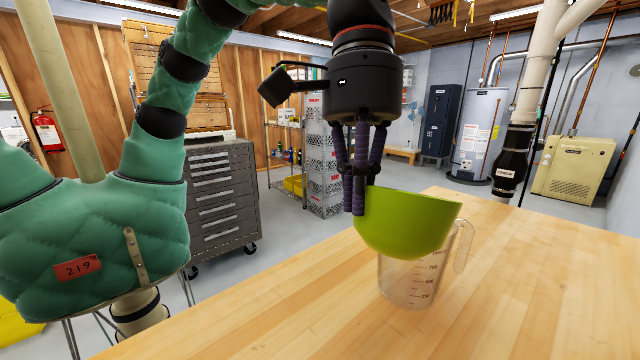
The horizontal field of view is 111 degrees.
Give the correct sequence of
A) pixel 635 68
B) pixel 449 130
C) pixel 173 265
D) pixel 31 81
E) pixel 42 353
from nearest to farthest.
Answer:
pixel 173 265, pixel 42 353, pixel 31 81, pixel 635 68, pixel 449 130

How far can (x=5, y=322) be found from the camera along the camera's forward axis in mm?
1211

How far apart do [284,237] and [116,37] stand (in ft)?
10.451

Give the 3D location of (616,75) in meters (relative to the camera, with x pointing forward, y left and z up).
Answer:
(2.820, -3.728, 1.314)

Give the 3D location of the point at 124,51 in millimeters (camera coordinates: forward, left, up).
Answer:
(2811, 2451, 1611)

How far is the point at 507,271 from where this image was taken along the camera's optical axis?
1.479 ft

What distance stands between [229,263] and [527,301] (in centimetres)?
191.5

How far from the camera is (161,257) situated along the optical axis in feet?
1.945

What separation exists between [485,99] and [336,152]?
12.949 ft

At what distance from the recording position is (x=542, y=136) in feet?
11.299

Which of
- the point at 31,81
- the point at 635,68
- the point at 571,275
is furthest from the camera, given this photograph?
the point at 635,68

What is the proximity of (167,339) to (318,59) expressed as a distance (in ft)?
16.399

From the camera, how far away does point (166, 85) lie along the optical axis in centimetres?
54.1

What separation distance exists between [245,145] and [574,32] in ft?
14.809

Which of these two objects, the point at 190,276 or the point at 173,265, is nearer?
the point at 173,265

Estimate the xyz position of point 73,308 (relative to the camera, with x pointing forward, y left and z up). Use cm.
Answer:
(50.8, 55.9, -29.1)

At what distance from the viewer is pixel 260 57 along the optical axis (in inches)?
149.77

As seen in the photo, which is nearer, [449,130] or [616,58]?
[616,58]

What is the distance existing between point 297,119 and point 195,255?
175.5 cm

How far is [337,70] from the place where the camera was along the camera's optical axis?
0.206m

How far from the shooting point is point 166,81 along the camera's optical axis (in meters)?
0.537

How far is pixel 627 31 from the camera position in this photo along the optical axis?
8.842 ft
